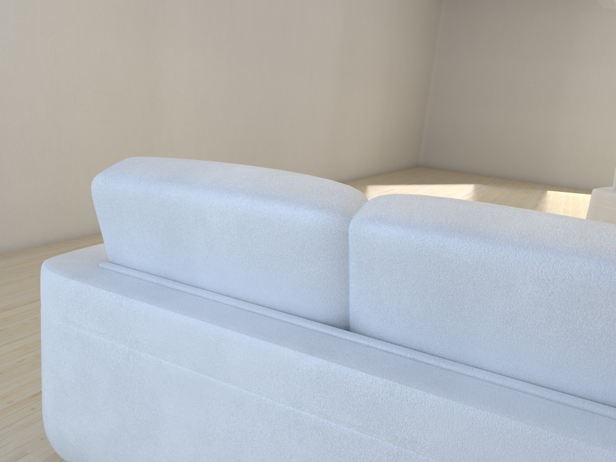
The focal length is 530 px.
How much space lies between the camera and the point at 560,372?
0.88 meters

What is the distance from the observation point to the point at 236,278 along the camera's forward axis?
1131mm

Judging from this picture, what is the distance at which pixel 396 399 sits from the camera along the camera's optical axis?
34.7 inches

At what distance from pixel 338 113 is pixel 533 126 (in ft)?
16.6

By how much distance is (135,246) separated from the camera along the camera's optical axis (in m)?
1.24

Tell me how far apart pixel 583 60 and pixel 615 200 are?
6.68 meters

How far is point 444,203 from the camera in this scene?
3.14 ft

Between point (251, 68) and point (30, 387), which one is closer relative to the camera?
point (30, 387)

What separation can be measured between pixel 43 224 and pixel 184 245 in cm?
251

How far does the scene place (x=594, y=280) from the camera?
0.79 m

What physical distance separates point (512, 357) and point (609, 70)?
1041 centimetres

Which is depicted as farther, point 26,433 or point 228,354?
point 26,433

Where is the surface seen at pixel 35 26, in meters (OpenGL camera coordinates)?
(-1.53, 1.14, -2.98)

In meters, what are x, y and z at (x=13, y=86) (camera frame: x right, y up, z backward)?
(-1.62, 0.80, -2.94)

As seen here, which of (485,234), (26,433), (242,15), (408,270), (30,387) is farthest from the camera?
(242,15)

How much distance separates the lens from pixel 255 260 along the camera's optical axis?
1083 mm

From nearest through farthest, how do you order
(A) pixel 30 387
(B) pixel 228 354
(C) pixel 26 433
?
(B) pixel 228 354 < (C) pixel 26 433 < (A) pixel 30 387

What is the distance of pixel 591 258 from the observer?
0.79 m

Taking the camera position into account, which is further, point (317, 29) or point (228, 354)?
point (317, 29)

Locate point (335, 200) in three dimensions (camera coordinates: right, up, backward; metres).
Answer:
(0.05, 0.06, -1.00)

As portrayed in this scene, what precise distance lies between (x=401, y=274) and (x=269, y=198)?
288 millimetres

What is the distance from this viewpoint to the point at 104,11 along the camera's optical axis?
3384 millimetres

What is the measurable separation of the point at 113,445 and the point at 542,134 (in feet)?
34.3
